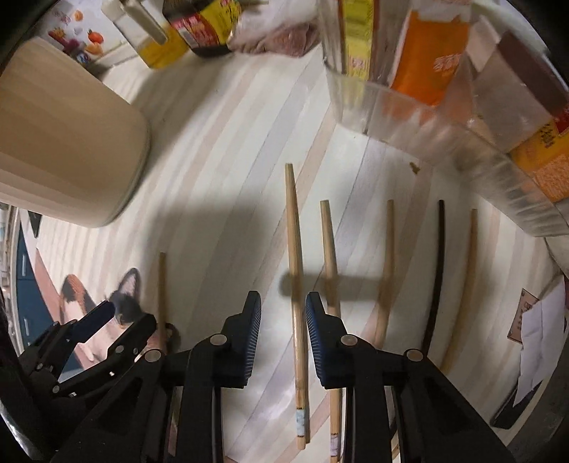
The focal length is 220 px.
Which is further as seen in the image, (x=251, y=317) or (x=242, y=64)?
(x=242, y=64)

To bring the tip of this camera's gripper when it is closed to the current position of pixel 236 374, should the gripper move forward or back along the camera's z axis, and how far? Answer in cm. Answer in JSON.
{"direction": "back", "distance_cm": 6.7}

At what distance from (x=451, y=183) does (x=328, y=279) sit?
125mm

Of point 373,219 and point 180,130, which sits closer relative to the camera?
point 373,219

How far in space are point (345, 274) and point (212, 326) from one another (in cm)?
10.6

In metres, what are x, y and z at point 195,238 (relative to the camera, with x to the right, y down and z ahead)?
(-0.069, -0.003, 0.163)

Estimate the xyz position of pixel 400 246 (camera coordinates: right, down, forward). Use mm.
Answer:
(80, 3, 136)

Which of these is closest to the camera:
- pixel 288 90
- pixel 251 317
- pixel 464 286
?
pixel 251 317

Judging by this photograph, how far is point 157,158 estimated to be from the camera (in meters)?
0.181

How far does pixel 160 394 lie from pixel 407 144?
0.645 feet

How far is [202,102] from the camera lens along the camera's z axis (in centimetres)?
17.9

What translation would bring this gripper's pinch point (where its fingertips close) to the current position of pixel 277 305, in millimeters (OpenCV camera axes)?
(-6, 8, 18)

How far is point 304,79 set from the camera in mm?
162

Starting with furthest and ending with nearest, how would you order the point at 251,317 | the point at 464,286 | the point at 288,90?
the point at 288,90
the point at 464,286
the point at 251,317

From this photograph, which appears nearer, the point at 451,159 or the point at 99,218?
the point at 451,159

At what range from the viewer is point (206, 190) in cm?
16.6

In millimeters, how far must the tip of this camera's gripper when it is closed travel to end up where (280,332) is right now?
31

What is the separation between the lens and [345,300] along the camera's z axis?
13.9cm

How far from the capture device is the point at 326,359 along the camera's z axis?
0.227 ft

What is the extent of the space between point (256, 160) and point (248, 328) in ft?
0.406

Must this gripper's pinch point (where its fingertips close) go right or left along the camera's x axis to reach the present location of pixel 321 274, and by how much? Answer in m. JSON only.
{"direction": "right", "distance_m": 0.024}

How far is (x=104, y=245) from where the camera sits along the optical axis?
18.6cm

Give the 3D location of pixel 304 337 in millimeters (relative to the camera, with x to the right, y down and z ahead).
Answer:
(14, 66, 142)

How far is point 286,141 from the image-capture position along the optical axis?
6.22 inches

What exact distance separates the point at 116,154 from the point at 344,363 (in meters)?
0.223

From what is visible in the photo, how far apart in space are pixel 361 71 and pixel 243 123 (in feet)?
0.355

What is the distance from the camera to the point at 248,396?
142 mm
